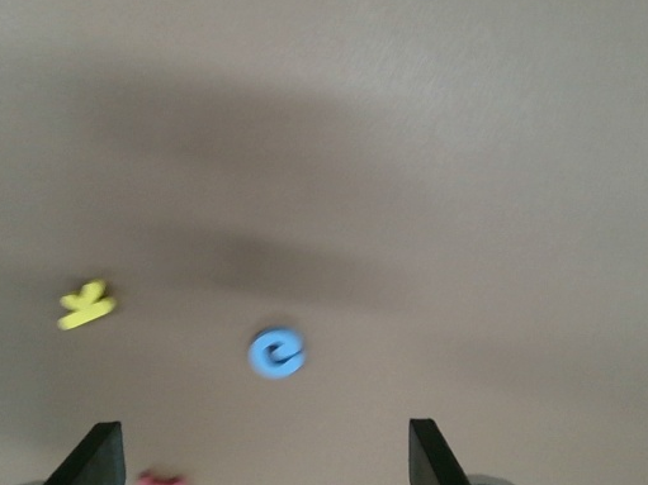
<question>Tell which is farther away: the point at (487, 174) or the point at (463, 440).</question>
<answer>The point at (463, 440) is further away.</answer>
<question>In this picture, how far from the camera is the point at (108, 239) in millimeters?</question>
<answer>Roughly 292 millimeters.</answer>
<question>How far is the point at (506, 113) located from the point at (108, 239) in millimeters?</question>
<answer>~241 millimeters</answer>
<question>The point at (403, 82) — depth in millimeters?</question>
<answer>Depth: 267 millimeters.</answer>
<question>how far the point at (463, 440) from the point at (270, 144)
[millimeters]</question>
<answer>My estimate is 230 millimeters.</answer>
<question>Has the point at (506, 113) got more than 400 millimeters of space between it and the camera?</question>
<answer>No.</answer>
